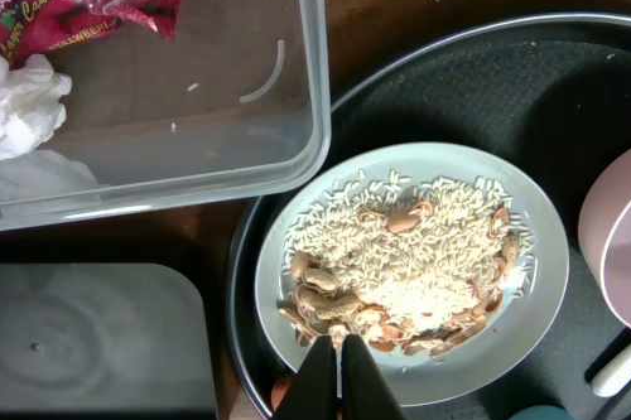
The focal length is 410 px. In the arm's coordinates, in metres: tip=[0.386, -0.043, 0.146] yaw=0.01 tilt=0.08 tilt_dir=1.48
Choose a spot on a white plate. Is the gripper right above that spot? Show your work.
White plate: pixel (424, 381)
Going straight down, the gripper lands at: (339, 177)
Offset right in the image: about 0.061 m
Offset up in the image: about -0.151 m
Image right, in the arm's axes = (cos(yaw), sin(yaw)) = (cos(0.01), sin(0.01)) = (1.000, 0.010)
Image up, in the arm's axes = (-sin(yaw), cos(yaw)) = (-0.010, 1.000)
Move = offset right * image right + offset up * image up = 0.061 * (1.000, 0.010) + (-0.151) * (-0.010, 1.000) = (0.063, -0.150) m
Goal = tip + move = (0.386, -0.043) + (0.063, -0.150) = (0.449, -0.193) m
Distance to move = sqrt(0.063^2 + (-0.150)^2) = 0.163 m
Lined up (within 0.02 m)? 0.163 >= 0.02, so no
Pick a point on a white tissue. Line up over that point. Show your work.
White tissue: pixel (4, 130)
Going straight down, the gripper lands at: (339, 177)
Offset right in the image: about -0.174 m
Offset up in the image: about 0.027 m
Image right, in the arm's axes = (cos(yaw), sin(yaw)) = (cos(0.01), sin(0.01)) = (1.000, 0.010)
Image up, in the arm's axes = (-sin(yaw), cos(yaw)) = (-0.010, 1.000)
Move = offset right * image right + offset up * image up = -0.174 * (1.000, 0.010) + 0.027 * (-0.010, 1.000) = (-0.174, 0.025) m
Goal = tip + move = (0.386, -0.043) + (-0.174, 0.025) = (0.212, -0.018) m
Distance to move = sqrt((-0.174)^2 + 0.025^2) = 0.176 m
Already lined up (within 0.02 m)? 0.176 >= 0.02, so no
